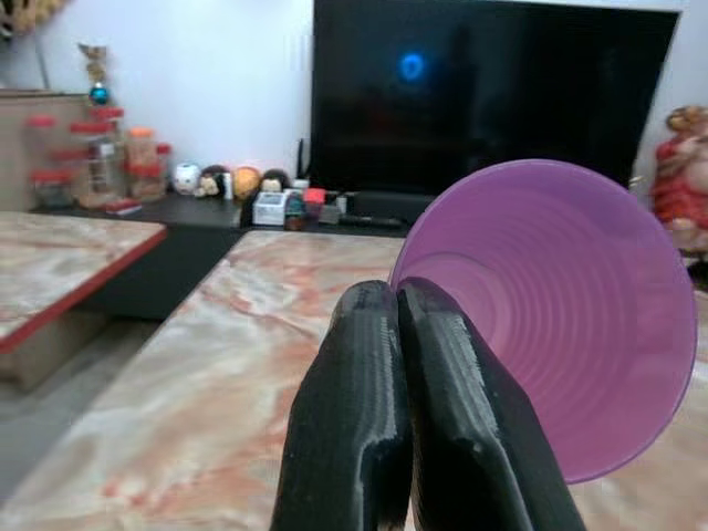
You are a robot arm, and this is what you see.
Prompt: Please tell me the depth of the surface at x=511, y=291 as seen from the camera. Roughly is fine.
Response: Roughly 16 cm.

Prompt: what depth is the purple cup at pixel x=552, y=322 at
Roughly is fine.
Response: Roughly 15 cm.

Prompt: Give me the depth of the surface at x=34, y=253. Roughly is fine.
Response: Roughly 69 cm.

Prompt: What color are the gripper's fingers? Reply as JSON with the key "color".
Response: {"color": "black"}

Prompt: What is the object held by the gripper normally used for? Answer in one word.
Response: Drinking

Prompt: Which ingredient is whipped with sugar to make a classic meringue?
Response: Egg whites

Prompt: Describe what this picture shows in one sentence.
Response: A black gripper holds a purple cup above a marble-patterned table, with a large dark screen, jars and small figurines in the background.

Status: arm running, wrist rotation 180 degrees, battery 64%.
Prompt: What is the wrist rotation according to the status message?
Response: 180 degrees

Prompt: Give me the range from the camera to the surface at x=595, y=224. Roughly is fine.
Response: Roughly 13 cm.

